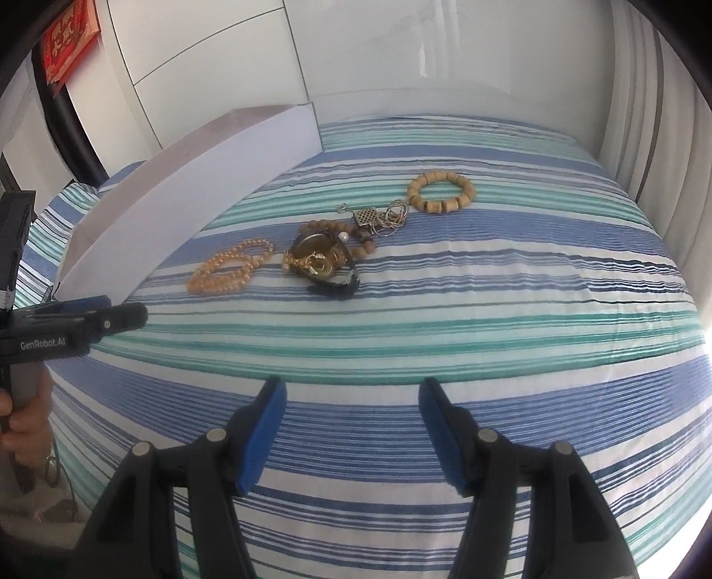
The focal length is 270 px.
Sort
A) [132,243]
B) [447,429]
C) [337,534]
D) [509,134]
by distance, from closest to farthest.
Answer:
[447,429] < [337,534] < [132,243] < [509,134]

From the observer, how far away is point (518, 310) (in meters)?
0.196

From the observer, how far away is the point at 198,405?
0.197m

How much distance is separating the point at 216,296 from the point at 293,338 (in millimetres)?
109

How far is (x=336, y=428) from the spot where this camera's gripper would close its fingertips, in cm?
6.5

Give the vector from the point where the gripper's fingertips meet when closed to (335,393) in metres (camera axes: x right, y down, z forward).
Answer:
(-0.013, 0.025, 0.060)

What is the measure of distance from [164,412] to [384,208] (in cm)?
31.8

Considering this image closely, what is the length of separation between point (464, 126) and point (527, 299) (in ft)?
1.482

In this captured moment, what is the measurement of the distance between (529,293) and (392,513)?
0.664 feet

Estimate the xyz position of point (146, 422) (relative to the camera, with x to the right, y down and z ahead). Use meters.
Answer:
(-0.198, 0.111, 0.192)

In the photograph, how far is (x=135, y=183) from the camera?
0.423m

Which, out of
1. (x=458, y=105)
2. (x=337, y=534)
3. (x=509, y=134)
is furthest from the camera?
(x=458, y=105)

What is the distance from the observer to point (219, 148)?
29.9 centimetres

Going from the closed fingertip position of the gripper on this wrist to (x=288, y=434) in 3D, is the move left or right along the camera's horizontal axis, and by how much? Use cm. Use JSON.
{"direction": "left", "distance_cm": 4.6}

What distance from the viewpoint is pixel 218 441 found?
2.77 inches

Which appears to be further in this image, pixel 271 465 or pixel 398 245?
pixel 398 245

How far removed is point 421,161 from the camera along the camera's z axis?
36.0cm

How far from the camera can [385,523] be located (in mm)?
129

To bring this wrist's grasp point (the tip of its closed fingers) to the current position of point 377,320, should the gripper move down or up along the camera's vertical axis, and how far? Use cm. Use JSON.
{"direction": "up", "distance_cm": 2.6}

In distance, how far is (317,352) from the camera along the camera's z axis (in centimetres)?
21.1

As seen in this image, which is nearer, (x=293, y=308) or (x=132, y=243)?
(x=293, y=308)

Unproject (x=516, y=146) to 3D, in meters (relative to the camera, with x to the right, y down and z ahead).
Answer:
(0.305, -0.298, 0.375)

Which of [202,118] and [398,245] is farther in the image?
[202,118]

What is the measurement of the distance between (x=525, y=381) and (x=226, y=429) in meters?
0.187

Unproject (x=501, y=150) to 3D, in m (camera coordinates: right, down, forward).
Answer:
(0.259, -0.272, 0.368)

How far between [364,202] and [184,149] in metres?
0.497

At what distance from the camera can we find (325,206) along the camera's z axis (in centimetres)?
32.4
